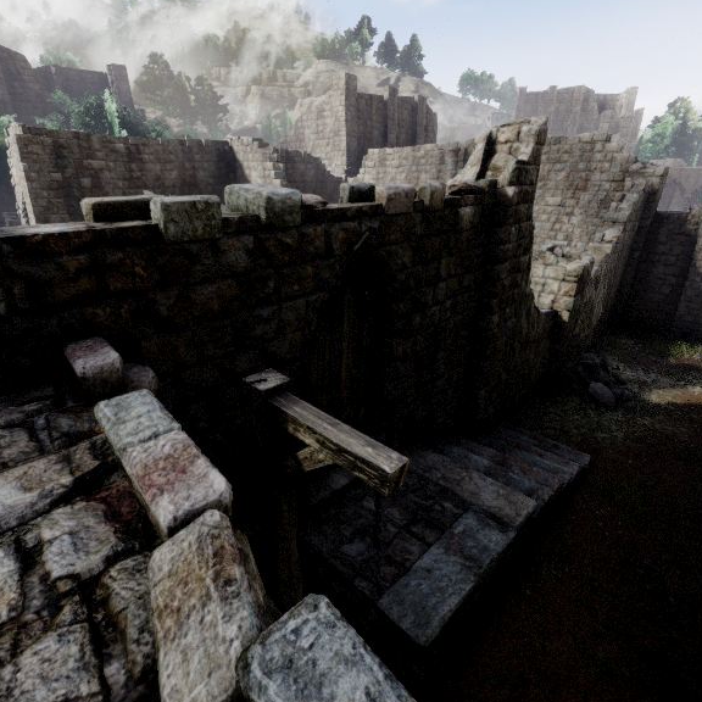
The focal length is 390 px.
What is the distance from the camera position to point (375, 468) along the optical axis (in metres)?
2.49

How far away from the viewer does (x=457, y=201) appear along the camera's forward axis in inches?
256

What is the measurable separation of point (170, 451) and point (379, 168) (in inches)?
1139

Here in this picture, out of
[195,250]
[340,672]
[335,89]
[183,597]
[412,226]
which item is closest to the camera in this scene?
[340,672]

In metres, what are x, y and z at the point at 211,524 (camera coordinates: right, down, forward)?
(-0.49, 0.61, 1.39)

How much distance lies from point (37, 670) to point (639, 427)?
14041mm

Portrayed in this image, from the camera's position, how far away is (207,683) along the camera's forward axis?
3.45ft

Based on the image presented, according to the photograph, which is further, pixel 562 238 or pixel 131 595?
pixel 562 238

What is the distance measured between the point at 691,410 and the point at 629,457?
4.39 metres

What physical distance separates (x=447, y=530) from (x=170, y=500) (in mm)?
5522

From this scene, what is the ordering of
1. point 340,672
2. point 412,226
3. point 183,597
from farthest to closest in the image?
point 412,226 > point 183,597 > point 340,672

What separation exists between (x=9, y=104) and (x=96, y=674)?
4500 centimetres

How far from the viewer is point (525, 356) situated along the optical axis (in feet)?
37.7

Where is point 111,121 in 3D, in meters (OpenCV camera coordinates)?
(-17.52, -16.82, 27.71)

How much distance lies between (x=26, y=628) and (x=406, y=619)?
4.58m

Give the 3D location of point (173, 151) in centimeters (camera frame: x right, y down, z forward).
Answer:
(-972, -1093, 2085)

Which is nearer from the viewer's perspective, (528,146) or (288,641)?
(288,641)

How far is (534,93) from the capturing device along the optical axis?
68761mm

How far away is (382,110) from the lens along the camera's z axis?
31012 millimetres

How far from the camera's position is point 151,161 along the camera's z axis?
20.2m

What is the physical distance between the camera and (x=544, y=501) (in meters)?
6.96

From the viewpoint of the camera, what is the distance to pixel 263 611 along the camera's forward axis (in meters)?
1.32

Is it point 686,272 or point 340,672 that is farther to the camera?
point 686,272
